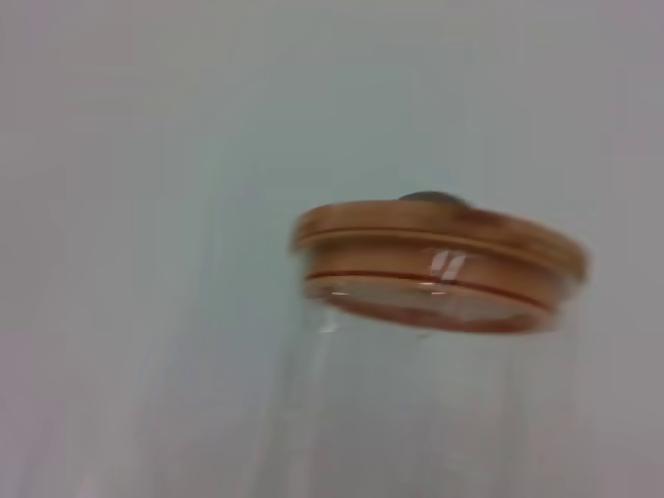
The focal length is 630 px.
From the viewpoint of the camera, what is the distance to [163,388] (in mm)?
401

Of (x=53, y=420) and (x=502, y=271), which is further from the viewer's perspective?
(x=53, y=420)

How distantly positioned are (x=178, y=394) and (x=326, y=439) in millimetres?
100

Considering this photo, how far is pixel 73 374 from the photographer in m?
0.403

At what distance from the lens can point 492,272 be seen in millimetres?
263

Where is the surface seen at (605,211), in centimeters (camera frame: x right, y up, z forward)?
(16.7, 2.5, 39.8)

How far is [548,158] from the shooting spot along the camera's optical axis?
421 millimetres

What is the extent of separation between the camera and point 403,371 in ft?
1.249

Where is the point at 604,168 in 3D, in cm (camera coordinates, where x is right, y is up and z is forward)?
(16.9, 5.3, 40.5)

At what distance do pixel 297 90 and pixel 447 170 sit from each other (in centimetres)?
11.9

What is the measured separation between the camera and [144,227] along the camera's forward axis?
42.2 cm

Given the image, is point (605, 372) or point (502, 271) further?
point (605, 372)

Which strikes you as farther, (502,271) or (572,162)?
(572,162)

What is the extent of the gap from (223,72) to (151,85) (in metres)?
0.051

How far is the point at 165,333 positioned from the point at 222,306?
4.0 centimetres

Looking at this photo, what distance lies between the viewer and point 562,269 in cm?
28.4

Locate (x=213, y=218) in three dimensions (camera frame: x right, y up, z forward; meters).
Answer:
(-0.085, 0.022, 0.423)

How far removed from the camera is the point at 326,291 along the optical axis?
0.323 m

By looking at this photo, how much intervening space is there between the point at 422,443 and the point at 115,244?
23.5 cm

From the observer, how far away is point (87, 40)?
449 millimetres
